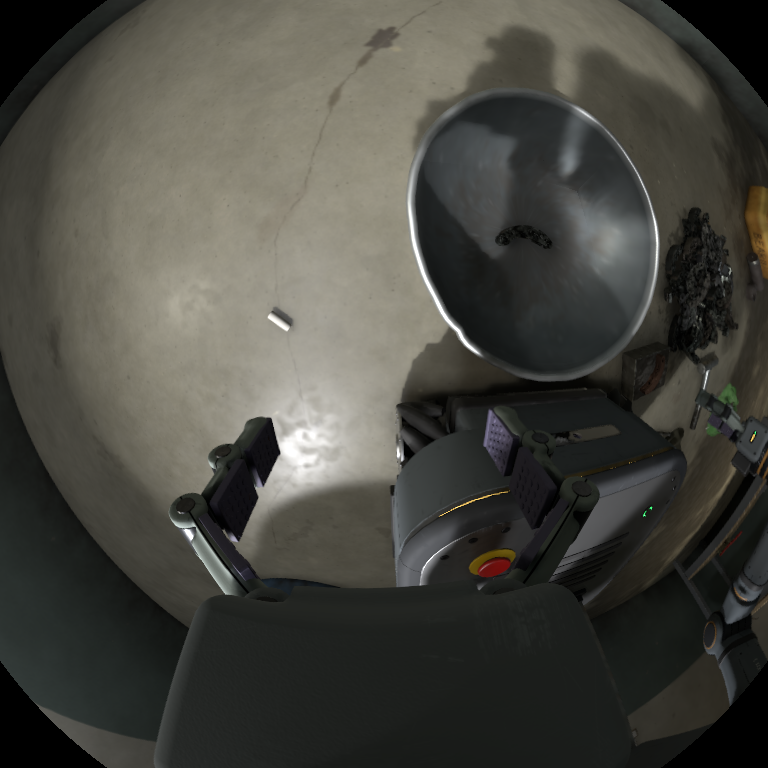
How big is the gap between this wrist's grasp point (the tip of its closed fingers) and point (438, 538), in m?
0.13

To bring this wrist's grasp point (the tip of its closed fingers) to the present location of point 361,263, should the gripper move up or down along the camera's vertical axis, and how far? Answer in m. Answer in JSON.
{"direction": "up", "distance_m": 0.181}

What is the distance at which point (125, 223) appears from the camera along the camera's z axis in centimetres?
28.8

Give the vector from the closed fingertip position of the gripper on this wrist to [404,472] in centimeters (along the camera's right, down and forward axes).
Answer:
(2.4, 7.5, 16.8)

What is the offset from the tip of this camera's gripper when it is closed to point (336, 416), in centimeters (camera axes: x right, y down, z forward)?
(-7.3, 2.7, 30.2)

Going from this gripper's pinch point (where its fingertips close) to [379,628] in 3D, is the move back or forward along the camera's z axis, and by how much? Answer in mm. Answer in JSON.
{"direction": "back", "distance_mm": 103}

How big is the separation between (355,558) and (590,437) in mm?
584

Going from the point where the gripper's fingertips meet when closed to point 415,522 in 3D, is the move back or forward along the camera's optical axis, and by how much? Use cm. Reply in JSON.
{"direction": "forward", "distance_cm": 9.6}

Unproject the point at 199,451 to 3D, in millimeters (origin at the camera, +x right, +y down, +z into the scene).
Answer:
(-361, 132, 468)

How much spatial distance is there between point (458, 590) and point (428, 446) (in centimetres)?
26.1

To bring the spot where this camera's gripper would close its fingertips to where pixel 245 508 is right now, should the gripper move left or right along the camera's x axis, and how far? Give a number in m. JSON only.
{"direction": "left", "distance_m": 0.053}

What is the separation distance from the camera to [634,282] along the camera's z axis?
0.894ft

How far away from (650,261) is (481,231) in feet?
0.82

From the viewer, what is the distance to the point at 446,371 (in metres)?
0.41

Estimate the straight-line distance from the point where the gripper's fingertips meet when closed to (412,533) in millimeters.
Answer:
148

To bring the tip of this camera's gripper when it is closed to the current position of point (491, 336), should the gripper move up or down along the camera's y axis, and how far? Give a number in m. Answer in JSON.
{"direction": "up", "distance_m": 0.081}

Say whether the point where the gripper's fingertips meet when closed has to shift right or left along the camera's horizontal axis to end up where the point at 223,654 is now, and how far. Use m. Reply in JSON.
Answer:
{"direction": "left", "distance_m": 0.025}

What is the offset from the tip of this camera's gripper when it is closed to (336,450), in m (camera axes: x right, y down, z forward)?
(-0.078, 0.088, 0.328)

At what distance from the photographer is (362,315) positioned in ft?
1.24

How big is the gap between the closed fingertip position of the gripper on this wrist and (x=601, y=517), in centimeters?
27.0
